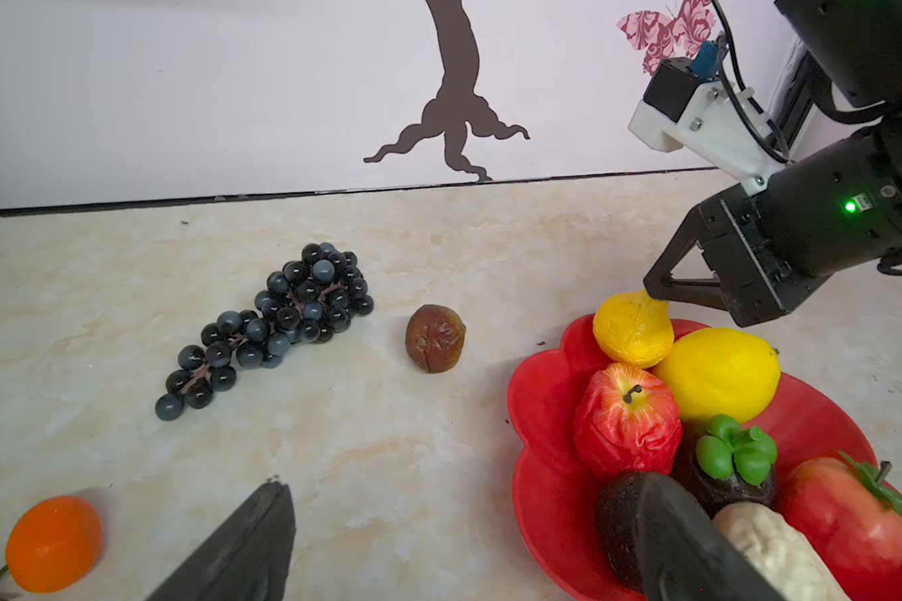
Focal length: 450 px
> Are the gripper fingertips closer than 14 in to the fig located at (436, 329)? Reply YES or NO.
YES
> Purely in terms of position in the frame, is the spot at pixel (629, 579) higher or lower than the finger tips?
In the frame, the spot at pixel (629, 579) appears lower than the finger tips.
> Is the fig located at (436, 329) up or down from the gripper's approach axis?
To aim directly at the fig located at (436, 329), the end effector must shift, in its own frame, down.
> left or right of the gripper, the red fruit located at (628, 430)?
Right, judging by the image.
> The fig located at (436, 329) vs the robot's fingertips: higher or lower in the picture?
In the picture, the fig located at (436, 329) appears higher than the robot's fingertips.
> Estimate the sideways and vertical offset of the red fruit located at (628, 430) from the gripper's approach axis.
Move 4.2 in to the right and 5.1 in down.
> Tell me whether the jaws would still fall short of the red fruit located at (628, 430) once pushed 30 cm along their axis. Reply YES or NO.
NO
